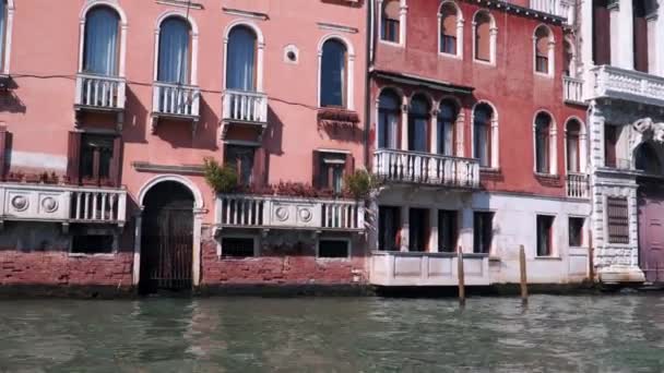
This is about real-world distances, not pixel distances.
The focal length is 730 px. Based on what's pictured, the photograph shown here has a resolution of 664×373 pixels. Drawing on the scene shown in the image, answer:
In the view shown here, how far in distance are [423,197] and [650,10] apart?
890 cm

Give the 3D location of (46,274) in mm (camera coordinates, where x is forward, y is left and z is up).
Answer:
(12000, 4666, -1436)

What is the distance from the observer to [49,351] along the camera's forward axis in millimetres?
7098

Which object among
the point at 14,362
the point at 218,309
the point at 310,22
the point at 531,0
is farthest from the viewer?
the point at 531,0

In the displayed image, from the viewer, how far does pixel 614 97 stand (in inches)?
695

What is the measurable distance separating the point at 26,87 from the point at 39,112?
0.46 meters

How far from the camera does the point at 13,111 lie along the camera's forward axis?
12039 millimetres

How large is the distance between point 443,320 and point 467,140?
20.6ft

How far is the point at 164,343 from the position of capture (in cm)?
783

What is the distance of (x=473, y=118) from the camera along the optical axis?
16266 millimetres

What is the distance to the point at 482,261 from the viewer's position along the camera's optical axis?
15.4 meters

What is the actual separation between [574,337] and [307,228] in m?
5.83

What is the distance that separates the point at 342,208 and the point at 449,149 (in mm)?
3305

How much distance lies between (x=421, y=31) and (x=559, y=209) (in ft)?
17.8

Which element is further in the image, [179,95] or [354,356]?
[179,95]

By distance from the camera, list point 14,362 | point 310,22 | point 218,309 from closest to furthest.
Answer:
point 14,362, point 218,309, point 310,22

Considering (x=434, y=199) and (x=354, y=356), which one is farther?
(x=434, y=199)

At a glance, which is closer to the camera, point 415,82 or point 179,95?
point 179,95

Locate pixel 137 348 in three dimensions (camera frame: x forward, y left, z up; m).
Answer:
(7.40, 1.96, -1.63)

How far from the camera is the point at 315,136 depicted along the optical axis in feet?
47.0

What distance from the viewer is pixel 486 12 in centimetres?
1661

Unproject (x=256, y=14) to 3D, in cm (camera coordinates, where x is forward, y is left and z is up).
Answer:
(1401, 145, 328)

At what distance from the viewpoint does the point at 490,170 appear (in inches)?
639
